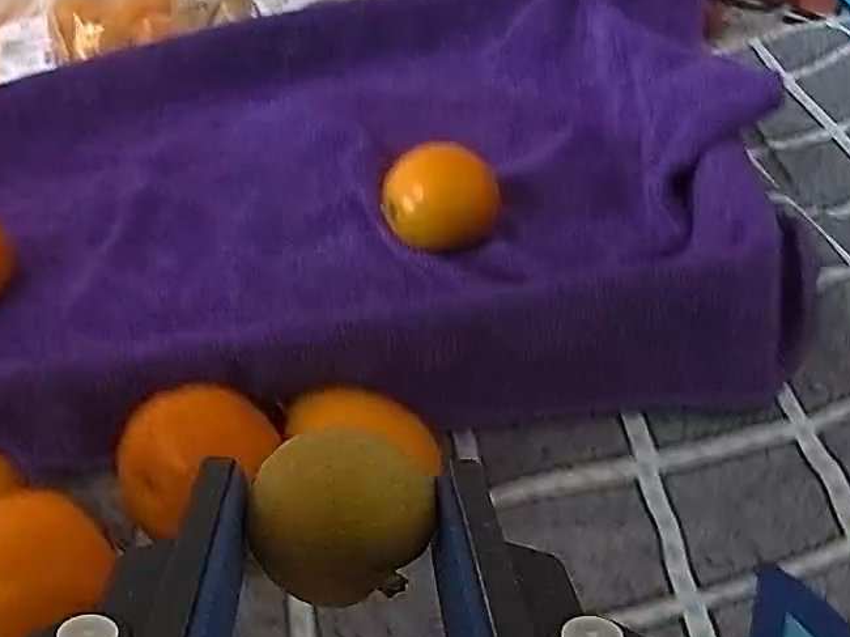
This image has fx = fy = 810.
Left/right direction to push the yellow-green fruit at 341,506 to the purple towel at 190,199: left.
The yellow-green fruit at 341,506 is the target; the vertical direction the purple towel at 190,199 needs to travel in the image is down.
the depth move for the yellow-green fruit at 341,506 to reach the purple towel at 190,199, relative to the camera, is farther
